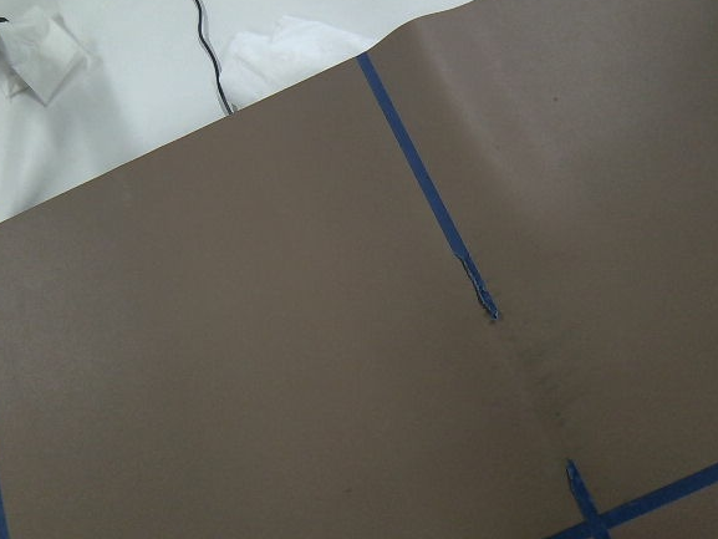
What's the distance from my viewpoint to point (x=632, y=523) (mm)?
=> About 371mm
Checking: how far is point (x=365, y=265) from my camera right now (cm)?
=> About 44.9cm
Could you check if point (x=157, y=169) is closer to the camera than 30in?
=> Yes
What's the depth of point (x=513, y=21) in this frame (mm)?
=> About 482mm
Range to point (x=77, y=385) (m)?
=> About 0.466m
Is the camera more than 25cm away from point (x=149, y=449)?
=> Yes
